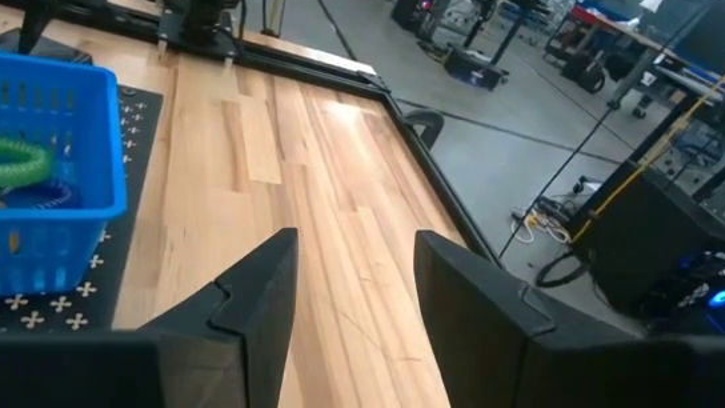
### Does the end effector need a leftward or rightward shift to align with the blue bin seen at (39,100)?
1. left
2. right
1

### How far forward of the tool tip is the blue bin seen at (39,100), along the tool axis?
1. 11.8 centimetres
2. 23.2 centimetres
1

